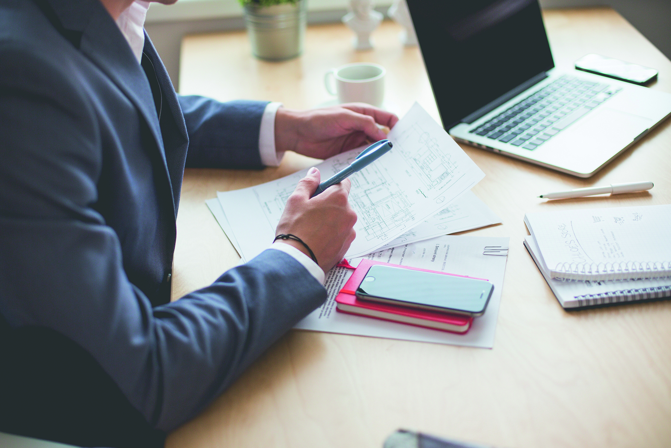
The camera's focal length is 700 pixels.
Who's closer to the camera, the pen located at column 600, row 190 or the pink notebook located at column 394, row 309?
The pink notebook
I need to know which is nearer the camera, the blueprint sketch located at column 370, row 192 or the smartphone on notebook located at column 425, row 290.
The smartphone on notebook
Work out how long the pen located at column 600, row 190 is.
About 131 millimeters
